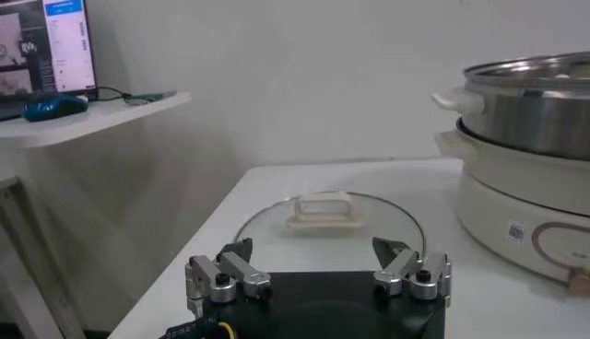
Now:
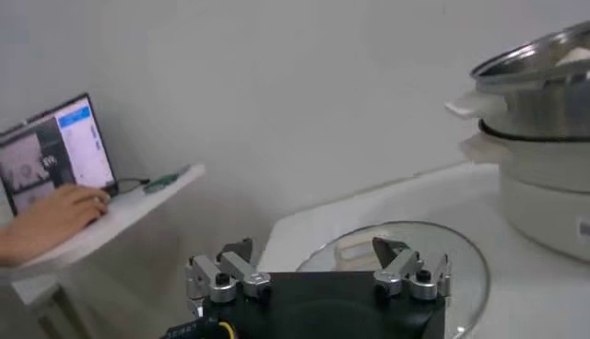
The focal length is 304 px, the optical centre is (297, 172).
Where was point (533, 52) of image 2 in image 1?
[525, 68]
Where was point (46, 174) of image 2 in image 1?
[23, 61]
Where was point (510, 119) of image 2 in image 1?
[484, 121]
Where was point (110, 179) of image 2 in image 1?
[91, 83]
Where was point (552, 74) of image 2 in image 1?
[534, 85]
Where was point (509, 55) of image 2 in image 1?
[503, 65]
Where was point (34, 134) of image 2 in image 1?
[16, 14]
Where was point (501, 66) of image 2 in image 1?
[493, 73]
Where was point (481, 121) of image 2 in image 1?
[460, 118]
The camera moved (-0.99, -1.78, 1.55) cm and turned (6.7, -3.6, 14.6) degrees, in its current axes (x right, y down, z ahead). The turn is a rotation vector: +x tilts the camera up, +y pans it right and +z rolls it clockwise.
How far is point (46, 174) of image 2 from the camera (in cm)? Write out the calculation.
Same point in image 1: (23, 61)
Lens distortion: small
Without the rotation = (23, 61) rotated by (-6.7, 3.6, -14.6) degrees = (48, 168)
Parallax in y = 168 - 174 = -6 px, too small to triangulate
Depth by eye ~ 82.0 cm
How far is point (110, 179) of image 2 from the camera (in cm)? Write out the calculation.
Same point in image 1: (91, 83)
Lens distortion: small
Without the rotation = (91, 83) rotated by (-6.7, 3.6, -14.6) degrees = (110, 172)
Parallax in y = 172 - 179 = -7 px, too small to triangulate
Depth by eye ~ 74.9 cm
